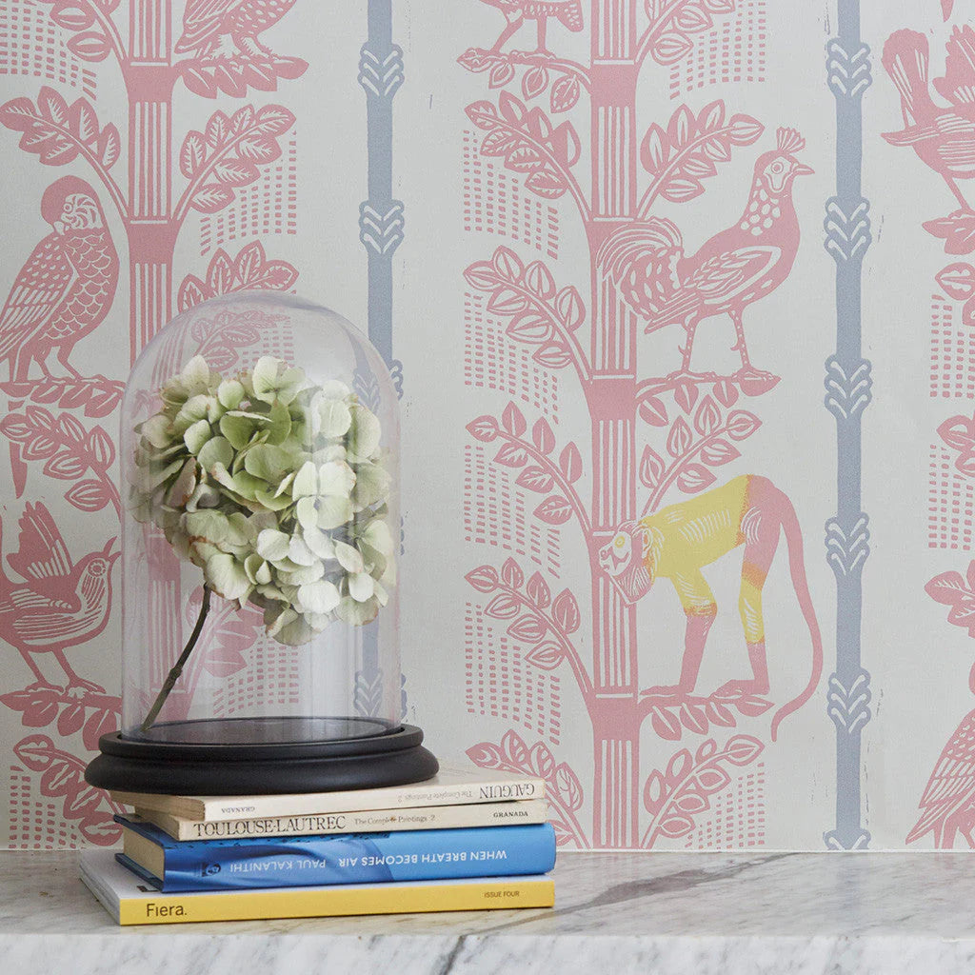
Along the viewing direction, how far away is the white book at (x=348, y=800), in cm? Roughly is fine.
92 cm.
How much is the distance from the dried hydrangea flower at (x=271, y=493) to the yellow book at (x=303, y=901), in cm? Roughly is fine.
21 cm.
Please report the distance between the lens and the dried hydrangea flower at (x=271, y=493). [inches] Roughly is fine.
37 in.
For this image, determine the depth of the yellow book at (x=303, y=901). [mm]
911 mm.
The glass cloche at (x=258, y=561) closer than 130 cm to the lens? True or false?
True.
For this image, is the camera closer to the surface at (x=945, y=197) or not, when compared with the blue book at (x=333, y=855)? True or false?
False.
